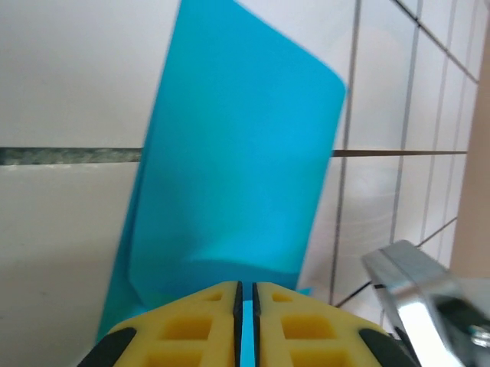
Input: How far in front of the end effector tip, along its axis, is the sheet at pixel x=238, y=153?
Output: Along where the gripper points, the separation between its tips and the sheet at pixel x=238, y=153 is 3.9 cm.
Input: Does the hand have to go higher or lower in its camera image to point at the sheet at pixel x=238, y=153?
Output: In the camera picture, the vertical way to aim at the sheet at pixel x=238, y=153 is up.
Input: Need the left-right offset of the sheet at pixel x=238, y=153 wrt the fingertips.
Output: The TCP must translate sideways to align with the sheet at pixel x=238, y=153, by 0.4 cm to the left.
